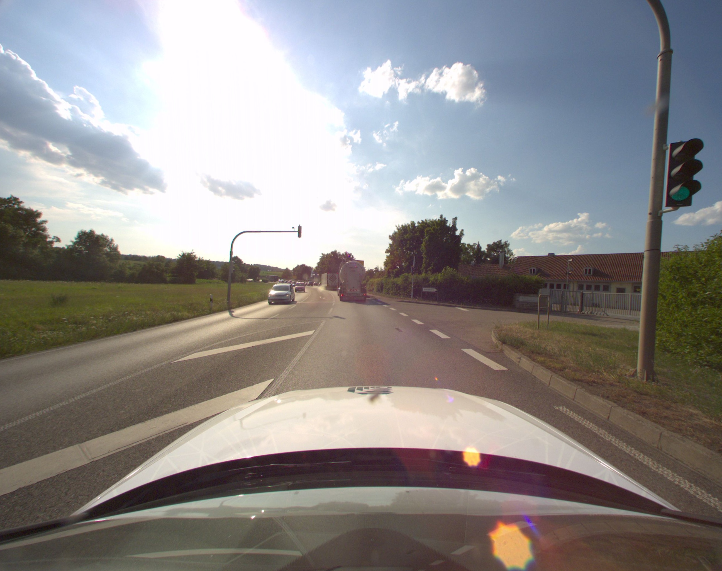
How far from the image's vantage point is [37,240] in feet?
132

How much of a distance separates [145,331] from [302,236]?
12702mm

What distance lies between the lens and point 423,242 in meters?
32.2

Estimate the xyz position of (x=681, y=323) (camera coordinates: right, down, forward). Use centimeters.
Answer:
(636, 79, 545)

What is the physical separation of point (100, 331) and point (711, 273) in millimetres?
15397

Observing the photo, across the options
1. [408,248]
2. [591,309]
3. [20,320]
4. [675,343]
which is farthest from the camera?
[408,248]

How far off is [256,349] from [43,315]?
862cm

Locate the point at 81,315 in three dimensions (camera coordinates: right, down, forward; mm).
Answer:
(-10238, 1131, 9731)

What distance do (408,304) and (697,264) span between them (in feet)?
57.8

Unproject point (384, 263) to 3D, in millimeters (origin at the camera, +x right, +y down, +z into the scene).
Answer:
(2877, -3126, 42729)

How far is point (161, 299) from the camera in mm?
17868

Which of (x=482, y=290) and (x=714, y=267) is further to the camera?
(x=482, y=290)

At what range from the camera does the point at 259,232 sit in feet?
65.9

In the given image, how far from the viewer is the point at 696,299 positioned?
5.38 meters

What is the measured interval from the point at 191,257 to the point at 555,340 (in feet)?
288

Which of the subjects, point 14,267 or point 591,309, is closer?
point 591,309

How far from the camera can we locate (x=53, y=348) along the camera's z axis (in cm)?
708

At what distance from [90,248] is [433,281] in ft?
198

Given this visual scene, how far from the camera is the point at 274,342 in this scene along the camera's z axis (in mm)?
7390

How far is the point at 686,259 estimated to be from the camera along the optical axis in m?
6.01

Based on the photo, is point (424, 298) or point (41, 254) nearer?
point (424, 298)

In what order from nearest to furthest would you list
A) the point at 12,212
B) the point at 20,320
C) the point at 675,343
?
the point at 675,343, the point at 20,320, the point at 12,212

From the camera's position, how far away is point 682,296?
5.62 meters
